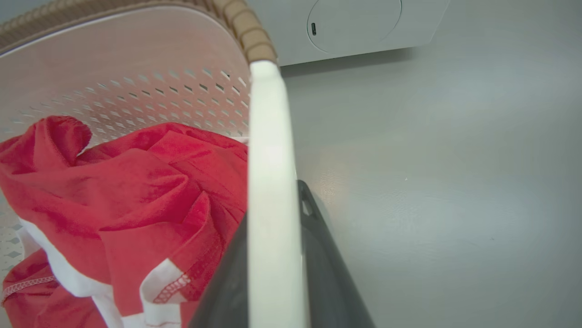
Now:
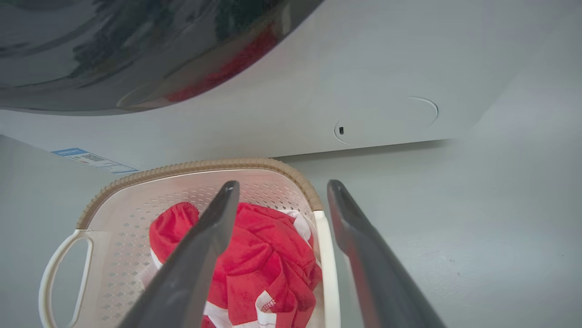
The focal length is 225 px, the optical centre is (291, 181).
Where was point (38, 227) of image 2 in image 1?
out of view
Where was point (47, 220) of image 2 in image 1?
out of view
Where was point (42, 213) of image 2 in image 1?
out of view
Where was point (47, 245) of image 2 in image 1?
out of view
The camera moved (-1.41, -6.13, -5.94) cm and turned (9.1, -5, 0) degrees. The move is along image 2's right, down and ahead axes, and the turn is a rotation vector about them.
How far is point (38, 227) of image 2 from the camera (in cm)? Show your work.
In image 1: out of view, so can't triangulate
Depth by eye ≈ 48.3 cm
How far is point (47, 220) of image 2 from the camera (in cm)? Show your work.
In image 1: out of view, so can't triangulate
Depth by eye ≈ 48.1 cm
